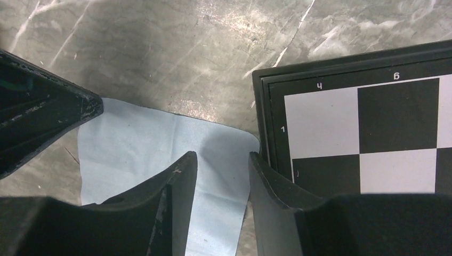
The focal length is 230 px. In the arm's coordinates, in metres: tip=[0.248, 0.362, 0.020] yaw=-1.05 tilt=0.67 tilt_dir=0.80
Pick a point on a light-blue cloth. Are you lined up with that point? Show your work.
Light-blue cloth: pixel (134, 140)
Spot straight below the gripper: (224, 151)
Offset right in the image ≈ -0.067 m
Offset up in the image ≈ 0.005 m
Image right, in the arm's axes = (cos(yaw), sin(yaw)) = (cos(-1.05), sin(-1.05)) = (0.498, -0.867)
Image up, in the arm's axes = (-sin(yaw), cos(yaw)) = (0.867, 0.498)
Move = offset right × image right + offset up × image up = -0.067 × (0.498, -0.867) + 0.005 × (0.867, 0.498) = (-0.029, 0.061) m
Target = tip + move = (0.248, 0.362) + (-0.029, 0.061) = (0.219, 0.423) m
Length of the move = √((-0.029)² + 0.061²) = 0.068 m
Lined up (within 0.02 m)? 0.068 ≥ 0.02, so no
